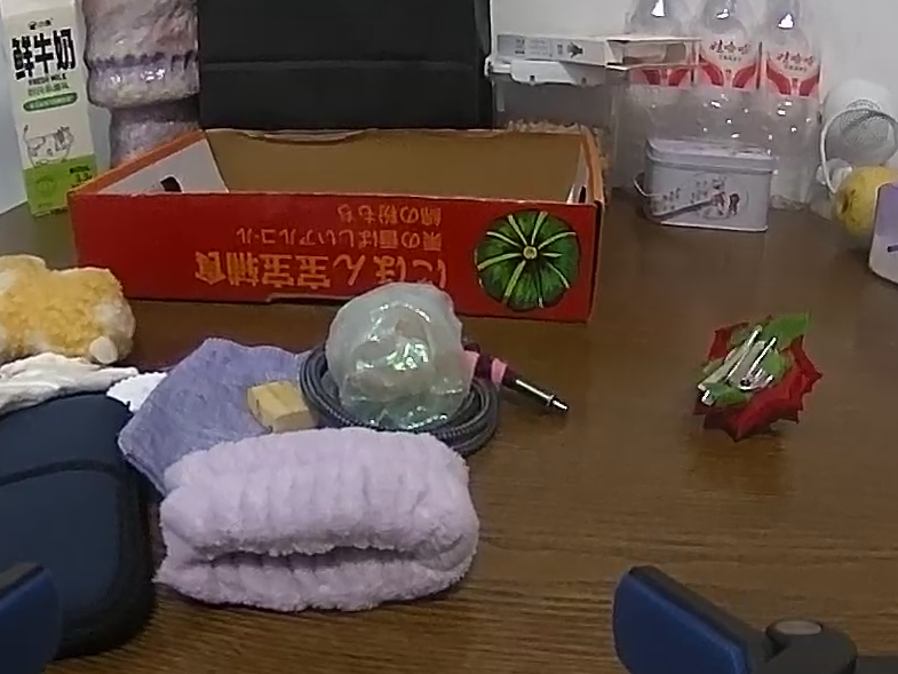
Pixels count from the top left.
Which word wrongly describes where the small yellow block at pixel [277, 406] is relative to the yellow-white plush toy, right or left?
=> Left
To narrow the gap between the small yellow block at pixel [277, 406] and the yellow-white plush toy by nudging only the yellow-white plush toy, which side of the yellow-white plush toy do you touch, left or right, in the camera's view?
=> Left
